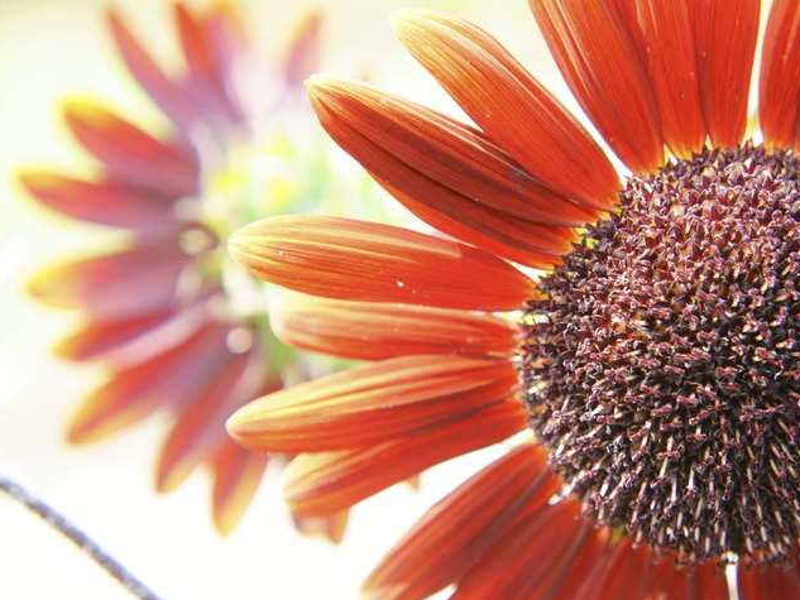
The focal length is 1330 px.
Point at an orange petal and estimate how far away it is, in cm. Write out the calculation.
Location: (375, 263)
Endpoints: (229, 240), (532, 286)
Span in the image = sqrt((532 - 229)^2 + (286 - 240)^2) = 306 px
Physical span ≈ 3.8 cm
Depth = focal length * physical span / span in the image = 1330 * 3.8 / 306 = 16.5 cm
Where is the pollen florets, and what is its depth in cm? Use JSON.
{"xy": [737, 361], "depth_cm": 16.3}
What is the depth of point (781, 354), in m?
0.163
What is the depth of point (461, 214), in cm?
16.7
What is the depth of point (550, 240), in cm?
17.6
